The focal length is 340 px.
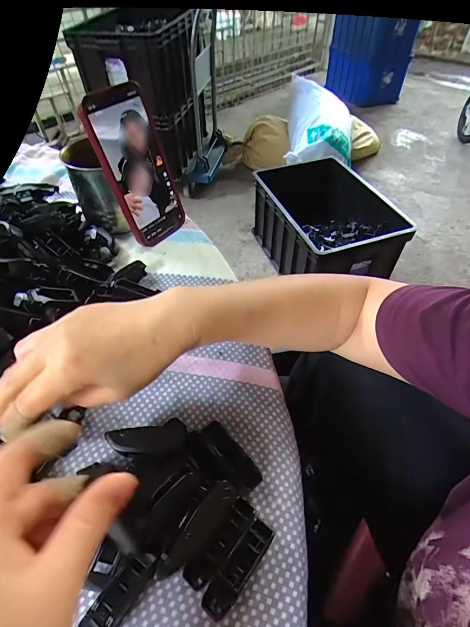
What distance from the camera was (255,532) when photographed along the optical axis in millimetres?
217

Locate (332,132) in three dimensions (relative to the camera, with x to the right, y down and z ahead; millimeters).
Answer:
(531, -980, 1858)

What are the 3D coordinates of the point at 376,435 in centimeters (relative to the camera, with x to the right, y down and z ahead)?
(16.0, 13.7, 38.6)

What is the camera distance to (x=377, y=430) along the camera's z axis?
0.39 metres

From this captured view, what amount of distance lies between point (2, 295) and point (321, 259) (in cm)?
106.5

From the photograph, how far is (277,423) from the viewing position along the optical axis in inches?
10.94

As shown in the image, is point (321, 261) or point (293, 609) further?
point (321, 261)

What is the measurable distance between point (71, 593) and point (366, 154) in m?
2.61

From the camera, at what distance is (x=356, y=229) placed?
4.497ft

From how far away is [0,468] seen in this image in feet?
0.51

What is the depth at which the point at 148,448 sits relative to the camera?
0.24 m

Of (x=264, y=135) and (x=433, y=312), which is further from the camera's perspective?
(x=264, y=135)

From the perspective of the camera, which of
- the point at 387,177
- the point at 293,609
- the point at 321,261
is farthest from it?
the point at 387,177

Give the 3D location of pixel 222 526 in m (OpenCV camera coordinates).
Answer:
(-0.008, 0.138, 0.221)

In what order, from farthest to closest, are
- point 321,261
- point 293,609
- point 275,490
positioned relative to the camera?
point 321,261
point 275,490
point 293,609

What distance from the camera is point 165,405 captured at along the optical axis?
0.29 meters

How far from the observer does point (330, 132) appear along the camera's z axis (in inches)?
71.41

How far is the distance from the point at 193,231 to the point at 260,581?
1.194 feet

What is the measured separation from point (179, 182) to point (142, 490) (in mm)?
1908

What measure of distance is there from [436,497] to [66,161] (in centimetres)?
54.9

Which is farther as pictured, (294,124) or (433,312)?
(294,124)

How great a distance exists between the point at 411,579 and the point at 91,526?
276 millimetres

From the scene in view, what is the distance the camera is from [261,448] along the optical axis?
26.5 cm
